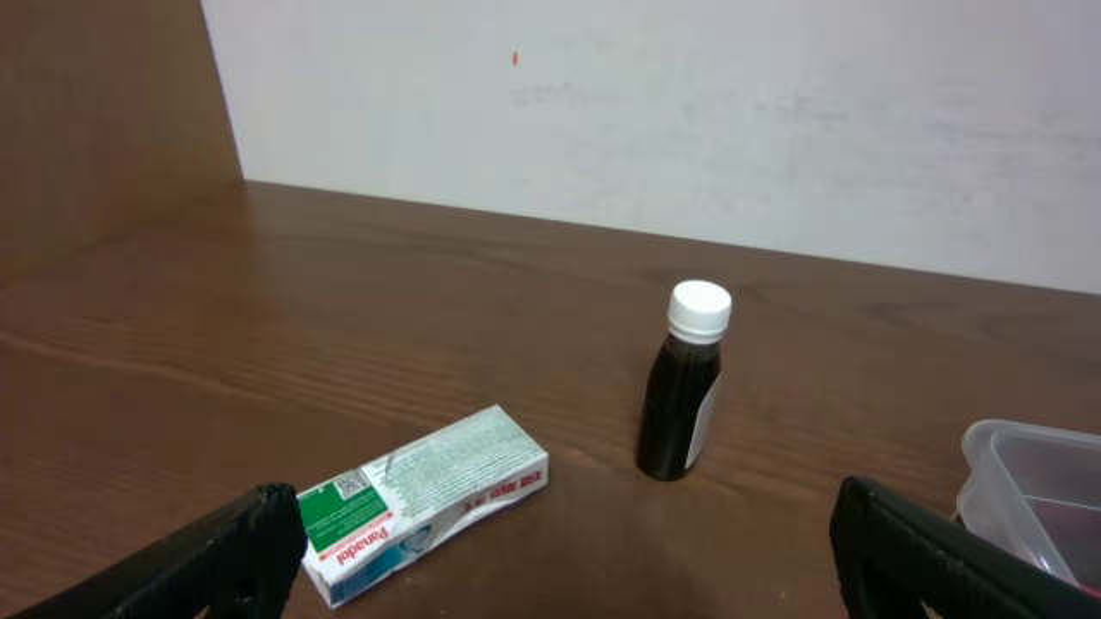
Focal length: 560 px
The white cap — how wide is it in reality? (in m) Return JSON.
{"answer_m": 0.029}

What's the depth of the white cap in this frame? (in m) Return JSON.
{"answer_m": 0.266}

